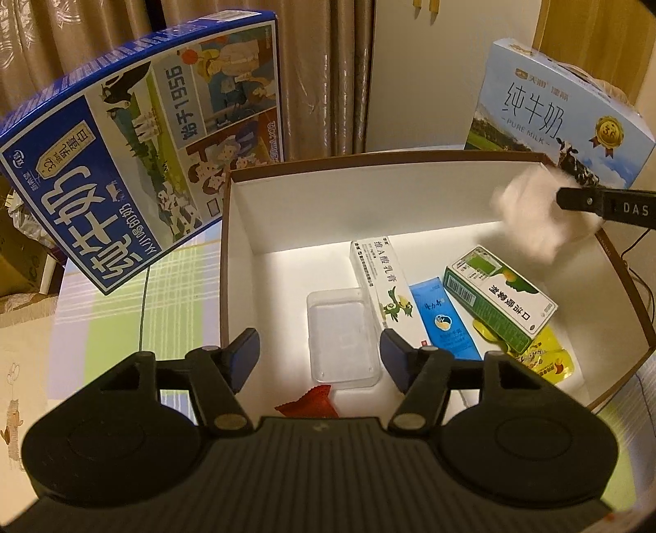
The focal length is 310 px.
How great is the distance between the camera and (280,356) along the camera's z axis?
0.266 meters

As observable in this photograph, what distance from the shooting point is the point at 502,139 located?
0.381 metres

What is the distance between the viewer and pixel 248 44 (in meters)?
0.225

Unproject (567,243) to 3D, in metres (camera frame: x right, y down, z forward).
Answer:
(0.263, -0.018, 0.248)

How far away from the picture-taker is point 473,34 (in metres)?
0.460

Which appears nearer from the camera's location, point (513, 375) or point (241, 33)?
point (513, 375)

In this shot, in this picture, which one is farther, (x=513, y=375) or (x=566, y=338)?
(x=566, y=338)

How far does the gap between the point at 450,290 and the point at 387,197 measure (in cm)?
11.5

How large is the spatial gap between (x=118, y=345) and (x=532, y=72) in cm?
60.4

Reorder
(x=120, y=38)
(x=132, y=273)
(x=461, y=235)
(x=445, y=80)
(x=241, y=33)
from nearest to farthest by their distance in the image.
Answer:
1. (x=241, y=33)
2. (x=132, y=273)
3. (x=461, y=235)
4. (x=445, y=80)
5. (x=120, y=38)

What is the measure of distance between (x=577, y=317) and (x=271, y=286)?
0.341 meters

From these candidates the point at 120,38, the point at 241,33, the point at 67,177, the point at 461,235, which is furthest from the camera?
the point at 120,38

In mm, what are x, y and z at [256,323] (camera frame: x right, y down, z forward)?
(-58, 56, 265)

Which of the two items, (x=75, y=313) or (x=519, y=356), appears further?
(x=75, y=313)

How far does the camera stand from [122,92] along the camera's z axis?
0.178 meters

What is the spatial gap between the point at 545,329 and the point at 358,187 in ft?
0.791

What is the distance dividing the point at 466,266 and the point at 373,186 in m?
0.121

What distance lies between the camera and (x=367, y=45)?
966mm

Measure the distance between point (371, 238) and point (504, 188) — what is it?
0.170 meters

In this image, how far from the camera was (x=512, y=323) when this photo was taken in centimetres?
22.8

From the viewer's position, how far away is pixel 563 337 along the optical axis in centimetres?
25.9

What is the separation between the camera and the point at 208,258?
32.8 cm

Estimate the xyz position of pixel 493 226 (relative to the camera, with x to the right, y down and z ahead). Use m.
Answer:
(0.223, -0.044, 0.350)
